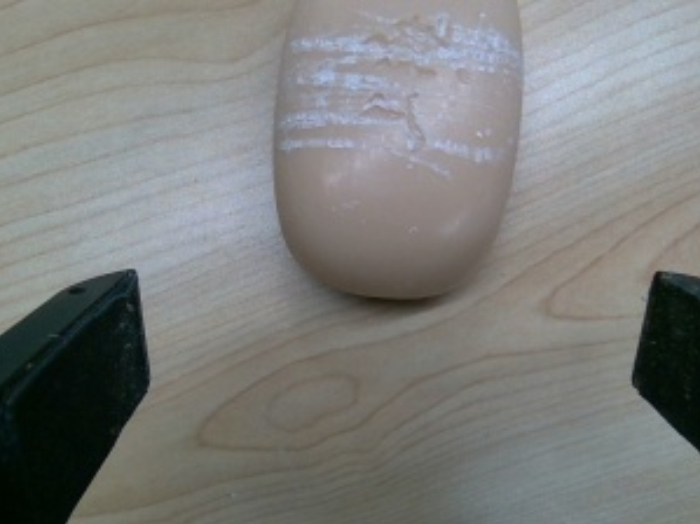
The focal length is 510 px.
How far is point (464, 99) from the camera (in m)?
0.111
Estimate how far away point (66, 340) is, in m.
0.070
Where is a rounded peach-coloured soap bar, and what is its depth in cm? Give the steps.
Position in the image: (401, 85)
Opposite edges: (275, 149), (516, 149)
Size in the image = 516 - 275 = 241 px
Real size ≈ 5.5 cm
Depth = focal length · real size / size in the image = 510 · 5.5 / 241 = 11.6 cm
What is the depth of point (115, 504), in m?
0.136
